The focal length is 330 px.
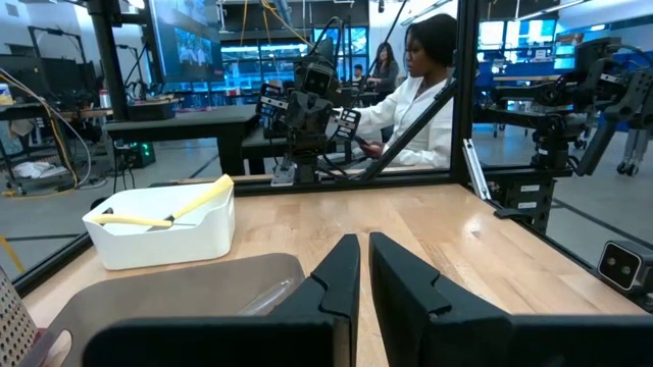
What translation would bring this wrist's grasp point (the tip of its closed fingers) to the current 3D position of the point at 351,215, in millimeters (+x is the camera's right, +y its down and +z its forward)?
(31, 34, 506)

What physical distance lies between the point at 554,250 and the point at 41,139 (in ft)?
16.123

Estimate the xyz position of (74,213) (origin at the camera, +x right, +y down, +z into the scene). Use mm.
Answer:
(-2348, 247, 3019)

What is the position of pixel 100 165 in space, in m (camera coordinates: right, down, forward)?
(-2.743, -0.255, 3.926)

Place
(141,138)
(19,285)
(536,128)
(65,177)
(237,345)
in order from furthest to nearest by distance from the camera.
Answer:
(65,177), (141,138), (536,128), (19,285), (237,345)

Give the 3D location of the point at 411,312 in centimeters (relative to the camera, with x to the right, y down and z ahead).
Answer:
(1.6, 2.5, 6.6)

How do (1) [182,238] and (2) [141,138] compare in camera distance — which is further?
(2) [141,138]

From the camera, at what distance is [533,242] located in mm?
488

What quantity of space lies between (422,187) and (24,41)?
535.2 centimetres

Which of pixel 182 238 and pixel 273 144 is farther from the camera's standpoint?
pixel 273 144

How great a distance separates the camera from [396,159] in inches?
36.46

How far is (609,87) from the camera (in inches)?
26.23

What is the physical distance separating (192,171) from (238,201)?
10.110 ft

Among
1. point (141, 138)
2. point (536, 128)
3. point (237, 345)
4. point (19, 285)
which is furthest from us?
point (141, 138)

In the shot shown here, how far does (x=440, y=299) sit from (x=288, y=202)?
2.110ft

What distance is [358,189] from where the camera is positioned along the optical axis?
0.768 metres

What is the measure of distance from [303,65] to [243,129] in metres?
0.499

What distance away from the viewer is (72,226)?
2.717 meters

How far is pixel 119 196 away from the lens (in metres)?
0.545

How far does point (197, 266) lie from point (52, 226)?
3.126m

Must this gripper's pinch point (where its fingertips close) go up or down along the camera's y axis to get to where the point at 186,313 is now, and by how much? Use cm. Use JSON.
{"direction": "down", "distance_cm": 12.4}

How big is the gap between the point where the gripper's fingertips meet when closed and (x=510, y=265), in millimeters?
398

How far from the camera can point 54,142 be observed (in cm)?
377.8

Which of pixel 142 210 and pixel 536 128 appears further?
pixel 536 128

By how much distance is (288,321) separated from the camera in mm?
36

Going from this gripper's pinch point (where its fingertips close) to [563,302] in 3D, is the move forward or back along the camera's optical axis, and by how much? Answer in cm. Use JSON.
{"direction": "forward", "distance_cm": 24.0}

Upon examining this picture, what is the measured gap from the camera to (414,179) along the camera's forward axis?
777 mm
